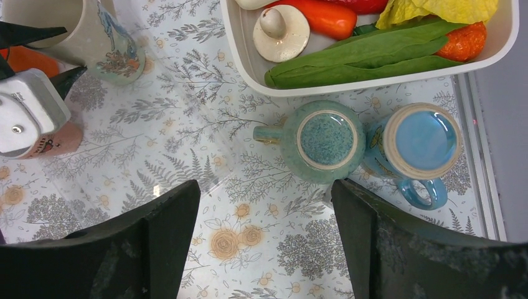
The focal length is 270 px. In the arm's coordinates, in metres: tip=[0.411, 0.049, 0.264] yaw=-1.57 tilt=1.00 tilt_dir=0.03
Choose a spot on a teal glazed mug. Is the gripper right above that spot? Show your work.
Teal glazed mug: at (319, 137)
Going straight down, the gripper lands at: (275, 186)
Error right in the image: about 0.056 m
Error up in the image: about 0.058 m
Image right, in the arm's axes = (cos(yaw), sin(yaw)) = (cos(-1.57), sin(-1.57)) = (0.001, -1.000)
Image up, in the arm's axes = (-sin(yaw), cos(yaw)) = (1.000, 0.001)
Move = error right * image right + error up * image up = 0.056 * (0.001, -1.000) + 0.058 * (1.000, 0.001) = (0.058, -0.056) m
New position = tip + move = (0.411, 0.049) + (0.058, -0.056) = (0.469, -0.007) m
Length of the move = sqrt(0.058^2 + (-0.056)^2) = 0.081 m
Lined up (within 0.02 m)? 0.081 >= 0.02, so no
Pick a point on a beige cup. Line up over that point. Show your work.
Beige cup: at (98, 46)
Going straight down, the gripper lands at: (275, 186)
Error right in the image: about -0.202 m
Error up in the image: about 0.161 m
Image right, in the arm's axes = (cos(yaw), sin(yaw)) = (cos(-1.57), sin(-1.57)) = (0.001, -1.000)
Image up, in the arm's axes = (-sin(yaw), cos(yaw)) = (1.000, 0.001)
Move = error right * image right + error up * image up = -0.202 * (0.001, -1.000) + 0.161 * (1.000, 0.001) = (0.161, 0.202) m
New position = tip + move = (0.411, 0.049) + (0.161, 0.202) = (0.572, 0.251) m
Length of the move = sqrt(0.161^2 + 0.202^2) = 0.258 m
Lined up before the move (within 0.02 m)? 0.258 >= 0.02, so no
